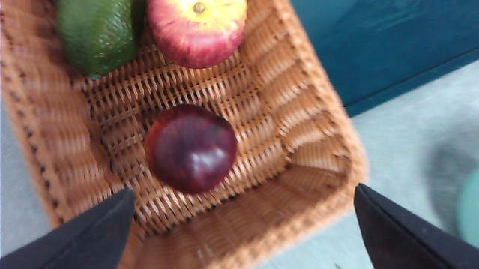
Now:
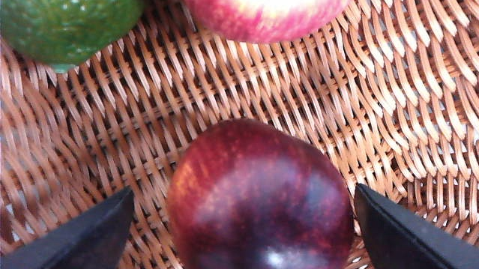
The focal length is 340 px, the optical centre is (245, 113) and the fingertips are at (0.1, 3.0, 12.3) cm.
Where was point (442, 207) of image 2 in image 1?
[307, 163]
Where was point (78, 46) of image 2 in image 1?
[105, 65]
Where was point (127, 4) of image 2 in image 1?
[129, 46]
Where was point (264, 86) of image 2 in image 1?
[204, 96]
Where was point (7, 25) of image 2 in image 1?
[73, 54]
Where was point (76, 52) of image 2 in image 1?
[104, 68]
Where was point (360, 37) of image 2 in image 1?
[256, 70]
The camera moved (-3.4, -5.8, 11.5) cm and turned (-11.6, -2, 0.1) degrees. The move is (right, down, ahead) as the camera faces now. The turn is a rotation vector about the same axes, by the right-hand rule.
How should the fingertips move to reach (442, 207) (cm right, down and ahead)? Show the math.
Same point in image 1: (307, 163)
Lens distortion: small
Corrected for the turn = (307, 163) rotated by (11.6, 2, -0.1) degrees = (319, 94)
Disparity in x = 319 − 442 = -123 px
Pixels from centre = 319 − 245 = 74 px
Depth = (focal length × move right − pixels from centre × move ahead) / disparity = (340 × (-3.4) − 74 × 11.5) / (-123) = (-1156 − 851) / (-123) = -2007 / (-123) = 16.3 cm
Right of the camera = (x − centre x) × depth / focal length = (442 − 245) × 16.3 / 340 = 9.4 cm
Down from the camera = (y − centre y) × depth / focal length = (207 − 113) × 16.3 / 340 = 4.5 cm
From the fingertips = (right, down, depth) − fingertips = (9.4, 4.5, 16.3) − (0.1, 3.0, 12.3) = (9.3, 1.5, 4.0) cm
Between the fingers? no
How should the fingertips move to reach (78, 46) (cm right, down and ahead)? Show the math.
Same point in image 1: (105, 65)
Lens distortion: small
Corrected for the turn = (105, 65) rotated by (11.6, 2, -0.1) degrees = (112, -7)
Disparity in y = -7 − 46 = -53 px
Pixels from centre = -7 − 113 = -120 px
Depth = (focal length × move down − pixels from centre × move ahead) / disparity = (340 × (-5.8) − (-120) × 11.5) / (-53) = (-1972 − (-1380)) / (-53) = -592 / (-53) = 11.2 cm
Right of the camera = (x − centre x) × depth / focal length = (78 − 245) × 11.2 / 340 = -5.5 cm
Down from the camera = (y − centre y) × depth / focal length = (46 − 113) × 11.2 / 340 = -2.2 cm
From the fingertips = (right, down, depth) − fingertips = (-5.5, -2.2, 11.2) − (0.1, 3.0, 12.3) = (-5.6, -5.2, -1.1) cm
Between the fingers? no
